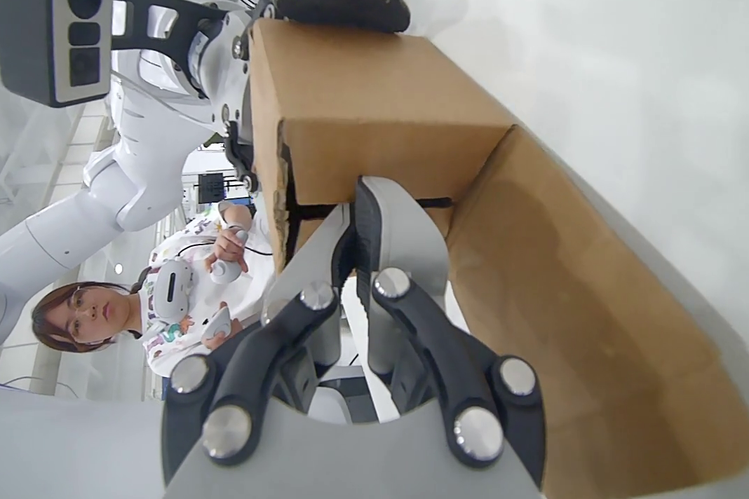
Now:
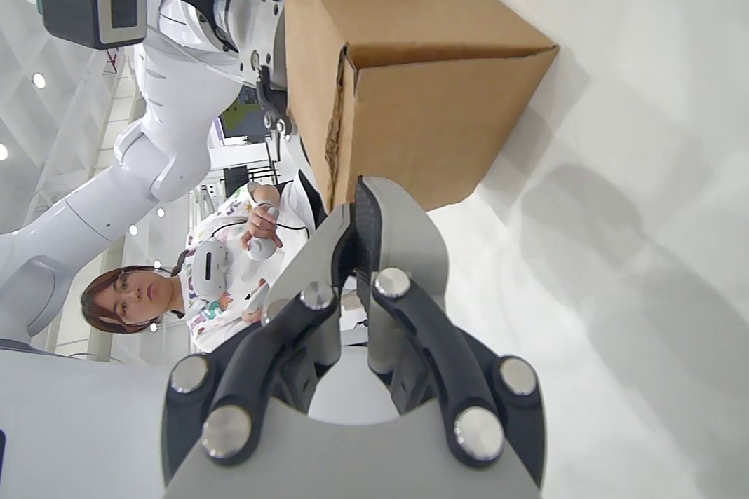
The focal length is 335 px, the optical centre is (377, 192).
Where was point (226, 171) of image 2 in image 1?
[200, 177]
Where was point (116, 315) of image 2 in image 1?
[68, 334]
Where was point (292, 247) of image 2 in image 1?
[260, 271]
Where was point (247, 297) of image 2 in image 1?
[204, 322]
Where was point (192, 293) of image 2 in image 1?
[152, 313]
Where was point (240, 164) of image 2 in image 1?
[216, 171]
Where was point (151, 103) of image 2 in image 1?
[126, 138]
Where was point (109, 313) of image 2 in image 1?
[61, 331]
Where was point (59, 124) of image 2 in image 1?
[29, 115]
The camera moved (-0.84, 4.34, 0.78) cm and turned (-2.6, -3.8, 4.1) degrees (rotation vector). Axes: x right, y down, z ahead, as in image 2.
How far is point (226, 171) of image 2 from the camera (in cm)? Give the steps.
Same point in image 1: (200, 177)
Lens distortion: small
With the camera's turn undone = (200, 177) rotated by (2.6, 3.8, -4.1) degrees = (226, 174)
Shift in y = 174 - 171 = 3 px, too small to triangulate
Depth ≈ 442.6 cm
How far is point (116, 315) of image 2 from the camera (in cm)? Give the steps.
Same point in image 1: (68, 334)
Lens distortion: too large to triangulate
Depth ≈ 77.1 cm
